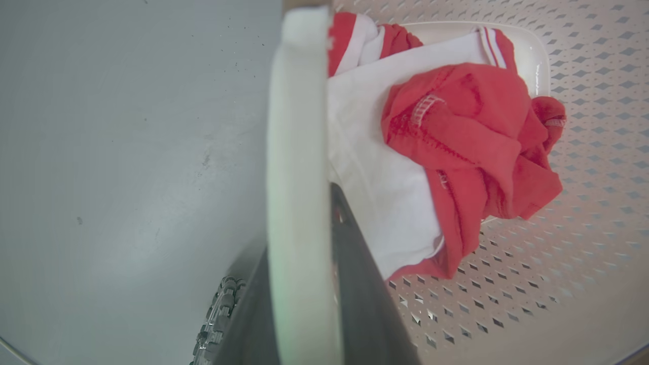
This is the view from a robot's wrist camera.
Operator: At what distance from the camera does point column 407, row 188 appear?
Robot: About 13 cm.
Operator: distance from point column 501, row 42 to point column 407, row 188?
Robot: About 11 cm.
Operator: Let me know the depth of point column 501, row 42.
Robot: About 14 cm.
